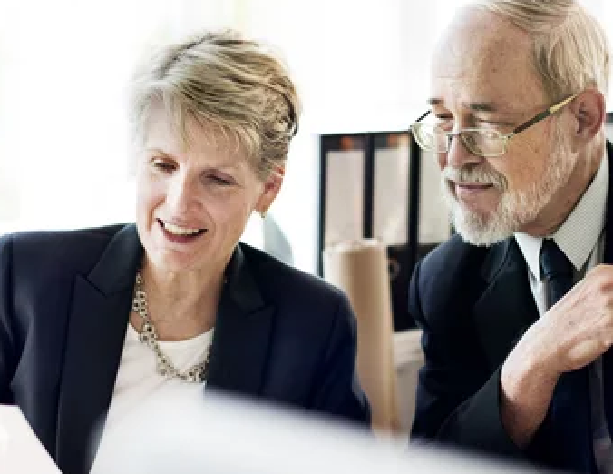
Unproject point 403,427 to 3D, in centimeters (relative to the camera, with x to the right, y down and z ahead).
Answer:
(19, 37, 276)

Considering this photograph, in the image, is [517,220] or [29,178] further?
[29,178]

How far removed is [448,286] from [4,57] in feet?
3.90

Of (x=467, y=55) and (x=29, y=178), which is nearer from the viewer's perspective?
(x=467, y=55)

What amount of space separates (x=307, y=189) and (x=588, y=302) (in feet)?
3.26

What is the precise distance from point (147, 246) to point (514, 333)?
496 mm

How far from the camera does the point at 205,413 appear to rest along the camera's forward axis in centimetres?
178

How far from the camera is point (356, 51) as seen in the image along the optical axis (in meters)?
3.27

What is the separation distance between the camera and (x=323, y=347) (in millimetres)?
1832

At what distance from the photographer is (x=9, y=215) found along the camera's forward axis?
2772mm

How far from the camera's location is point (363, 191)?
266 cm

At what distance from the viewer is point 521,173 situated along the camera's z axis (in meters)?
1.77

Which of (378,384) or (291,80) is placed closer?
(291,80)

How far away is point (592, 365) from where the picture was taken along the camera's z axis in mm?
1798

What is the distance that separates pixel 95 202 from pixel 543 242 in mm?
1289

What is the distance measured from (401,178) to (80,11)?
28.7 inches

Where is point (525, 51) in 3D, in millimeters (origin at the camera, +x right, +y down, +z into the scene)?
(276, -234, 1779)

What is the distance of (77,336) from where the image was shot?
1789 mm

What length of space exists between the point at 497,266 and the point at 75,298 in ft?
1.87

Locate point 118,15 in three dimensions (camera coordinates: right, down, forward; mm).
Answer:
(-385, -454, 2840)

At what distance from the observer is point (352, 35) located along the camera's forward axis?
326 centimetres
